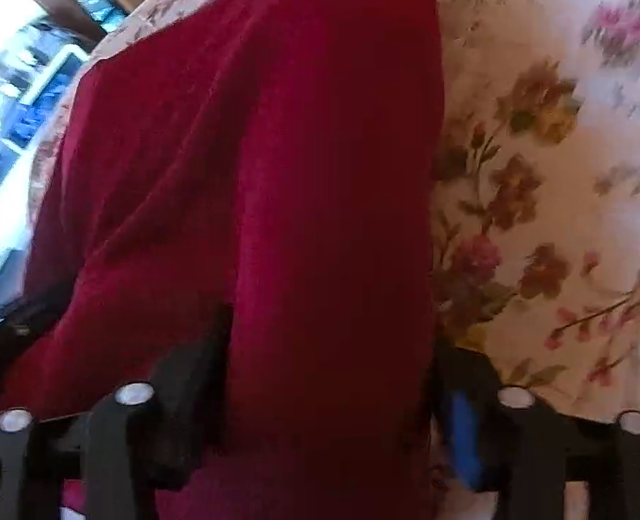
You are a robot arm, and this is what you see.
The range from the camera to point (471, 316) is 14.5 cm.
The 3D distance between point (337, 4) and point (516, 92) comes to 9.4 cm.
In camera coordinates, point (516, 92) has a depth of 16.9 cm.
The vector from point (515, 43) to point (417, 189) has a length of 13.2 cm.
